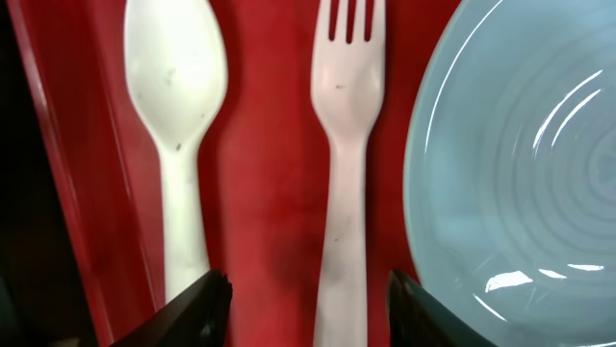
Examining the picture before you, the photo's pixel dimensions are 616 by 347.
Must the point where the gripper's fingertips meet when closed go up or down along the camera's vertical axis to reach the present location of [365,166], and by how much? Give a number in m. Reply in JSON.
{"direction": "up", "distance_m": 0.036}

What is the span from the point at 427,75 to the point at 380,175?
3.9 cm

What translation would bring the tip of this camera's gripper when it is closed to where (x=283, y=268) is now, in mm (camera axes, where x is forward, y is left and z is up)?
(30, 9, -4)

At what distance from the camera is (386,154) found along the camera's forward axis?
118 millimetres

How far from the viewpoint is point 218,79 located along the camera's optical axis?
104mm

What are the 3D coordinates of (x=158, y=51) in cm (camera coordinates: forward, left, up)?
(10.0, 4.8, 3.9)

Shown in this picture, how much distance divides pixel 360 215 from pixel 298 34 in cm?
6.8

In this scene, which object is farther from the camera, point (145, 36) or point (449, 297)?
point (449, 297)

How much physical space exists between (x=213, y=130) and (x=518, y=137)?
0.115 m

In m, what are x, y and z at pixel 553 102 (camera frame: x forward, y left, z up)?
(0.117, -0.093, 0.027)

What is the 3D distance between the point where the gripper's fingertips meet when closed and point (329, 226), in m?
0.026

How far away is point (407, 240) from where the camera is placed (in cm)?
12.4

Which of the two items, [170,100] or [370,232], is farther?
[370,232]

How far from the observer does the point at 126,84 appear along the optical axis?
0.103 metres

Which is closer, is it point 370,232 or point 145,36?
point 145,36

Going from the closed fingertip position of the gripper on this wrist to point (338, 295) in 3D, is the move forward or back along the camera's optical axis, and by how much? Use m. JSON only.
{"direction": "forward", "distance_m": 0.026}

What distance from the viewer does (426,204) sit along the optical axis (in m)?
0.119

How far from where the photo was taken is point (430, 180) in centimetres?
11.8

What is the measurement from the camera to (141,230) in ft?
0.391

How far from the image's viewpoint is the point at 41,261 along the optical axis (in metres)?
0.119

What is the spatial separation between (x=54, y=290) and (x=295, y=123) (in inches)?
4.53

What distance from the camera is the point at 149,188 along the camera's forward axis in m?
0.116

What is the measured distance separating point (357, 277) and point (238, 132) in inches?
2.78

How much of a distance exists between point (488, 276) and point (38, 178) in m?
0.179

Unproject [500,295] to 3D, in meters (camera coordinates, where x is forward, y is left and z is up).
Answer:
(0.130, -0.081, -0.051)
